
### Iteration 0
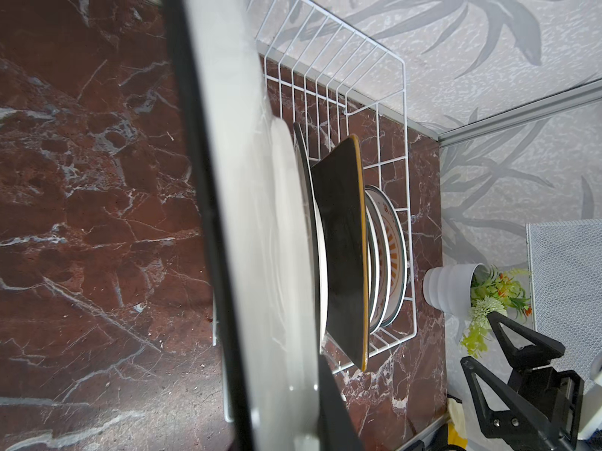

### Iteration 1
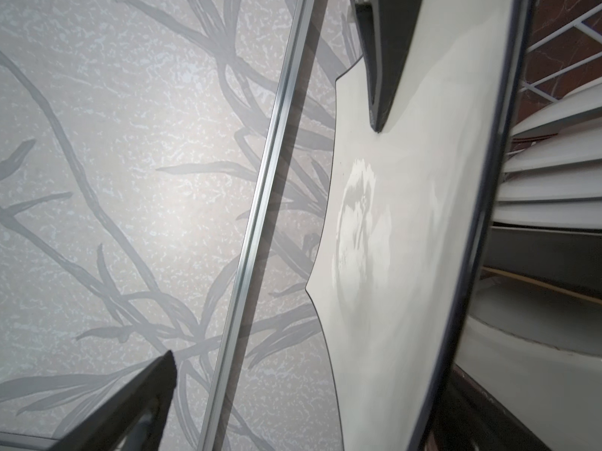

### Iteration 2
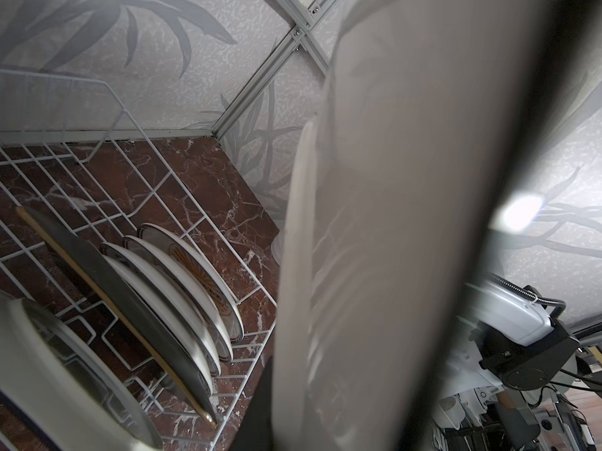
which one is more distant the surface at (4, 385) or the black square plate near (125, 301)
the black square plate near (125, 301)
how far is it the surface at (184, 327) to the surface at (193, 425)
21.5 cm

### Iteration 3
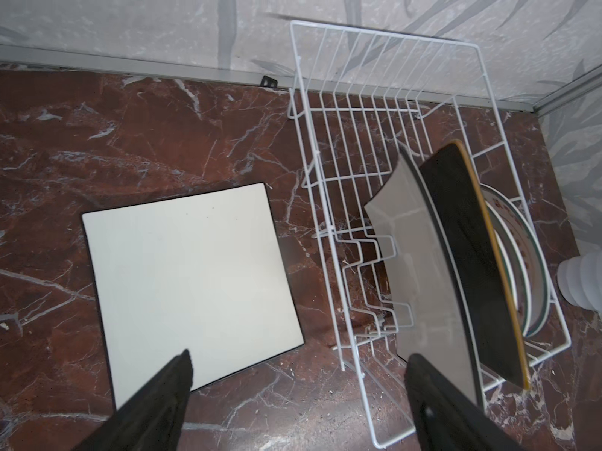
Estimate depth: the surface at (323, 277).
38.3 cm
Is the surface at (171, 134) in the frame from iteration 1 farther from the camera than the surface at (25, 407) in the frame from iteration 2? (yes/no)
yes
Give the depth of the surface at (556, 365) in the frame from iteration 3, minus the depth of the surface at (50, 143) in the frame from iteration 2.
9.8 cm
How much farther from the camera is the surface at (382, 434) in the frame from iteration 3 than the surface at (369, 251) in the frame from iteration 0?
8.5 cm
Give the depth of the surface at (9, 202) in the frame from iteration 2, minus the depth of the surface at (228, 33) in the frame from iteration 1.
-14.9 cm
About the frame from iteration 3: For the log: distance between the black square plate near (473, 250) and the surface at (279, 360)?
26.1 cm
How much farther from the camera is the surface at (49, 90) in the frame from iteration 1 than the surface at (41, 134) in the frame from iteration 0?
19.5 cm
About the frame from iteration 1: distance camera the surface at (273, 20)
47.7 cm
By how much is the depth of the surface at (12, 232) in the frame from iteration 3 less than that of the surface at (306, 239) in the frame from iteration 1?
25.1 cm
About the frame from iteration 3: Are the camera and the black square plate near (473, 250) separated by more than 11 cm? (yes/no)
yes
